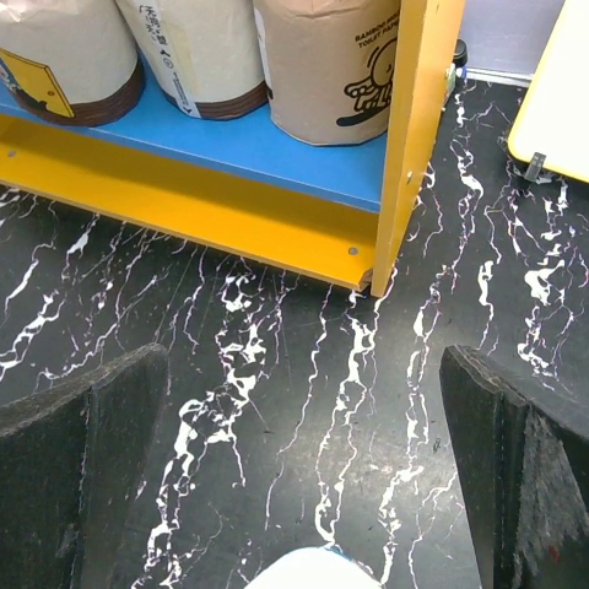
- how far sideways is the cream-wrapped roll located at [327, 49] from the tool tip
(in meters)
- 0.010m to the right.
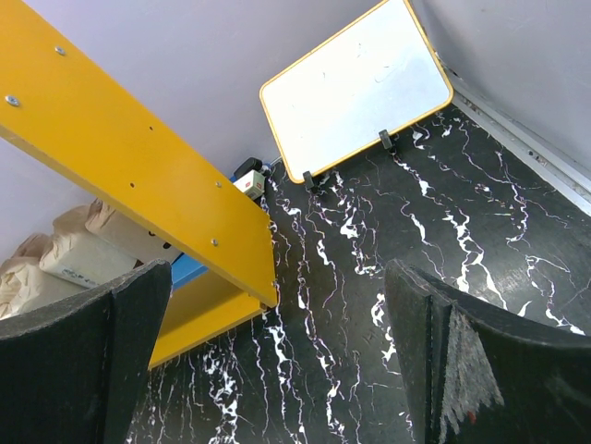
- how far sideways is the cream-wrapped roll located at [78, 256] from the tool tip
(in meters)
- 0.284m to the left.
